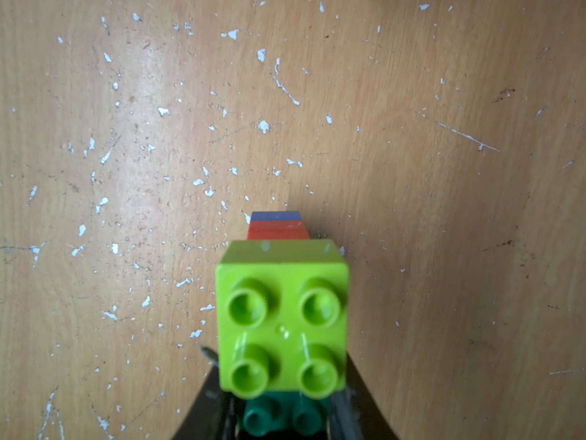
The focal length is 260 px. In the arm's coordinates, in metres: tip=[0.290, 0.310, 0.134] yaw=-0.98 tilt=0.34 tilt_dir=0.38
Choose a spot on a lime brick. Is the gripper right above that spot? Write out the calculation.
Lime brick: pixel (281, 281)
Where the gripper would land: (265, 247)
Error right in the image ≈ -0.001 m
Error up in the image ≈ 0.038 m, after correcting for the viewing angle (in raw pixels, the point is below the landing spot)
Image right, in the arm's axes = (cos(yaw), sin(yaw)) = (cos(-0.98), sin(-0.98)) = (0.557, -0.830)
Image up, in the arm's axes = (-sin(yaw), cos(yaw)) = (0.830, 0.557)
Move = error right · image right + error up · image up = -0.001 · (0.557, -0.830) + 0.038 · (0.830, 0.557) = (0.031, 0.022) m
Target = tip + move = (0.290, 0.310) + (0.031, 0.022) = (0.321, 0.332) m
Length of the move = √(0.031² + 0.022²) = 0.038 m
Lined up (within 0.02 m)? 0.038 ≥ 0.02, so no
